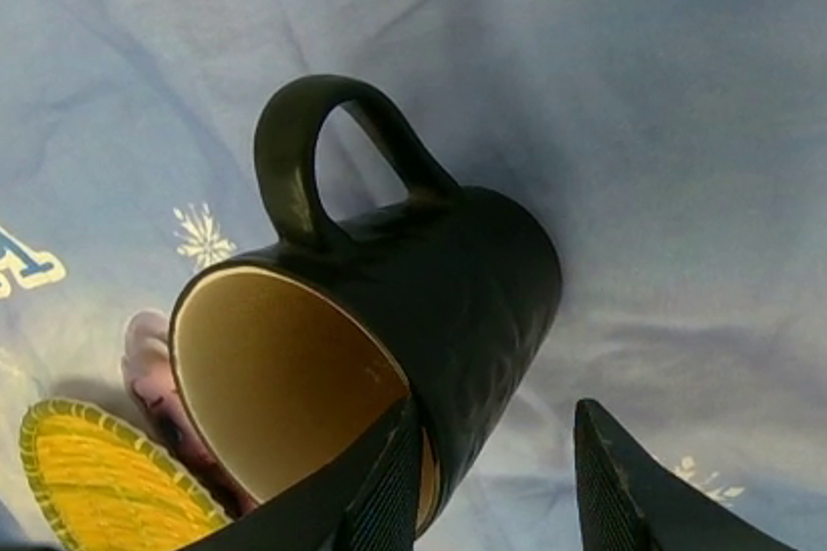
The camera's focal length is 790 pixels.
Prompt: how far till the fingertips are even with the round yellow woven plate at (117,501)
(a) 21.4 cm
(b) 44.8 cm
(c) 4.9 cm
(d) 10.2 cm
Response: (d) 10.2 cm

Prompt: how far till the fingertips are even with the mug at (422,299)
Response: 1.9 cm

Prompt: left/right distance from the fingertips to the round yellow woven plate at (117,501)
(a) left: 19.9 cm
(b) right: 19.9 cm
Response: (a) left: 19.9 cm

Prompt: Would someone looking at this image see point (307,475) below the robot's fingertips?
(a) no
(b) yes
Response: (b) yes

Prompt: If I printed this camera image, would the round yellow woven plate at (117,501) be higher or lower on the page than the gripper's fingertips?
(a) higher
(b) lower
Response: (b) lower

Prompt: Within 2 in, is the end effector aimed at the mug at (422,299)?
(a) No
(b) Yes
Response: (b) Yes

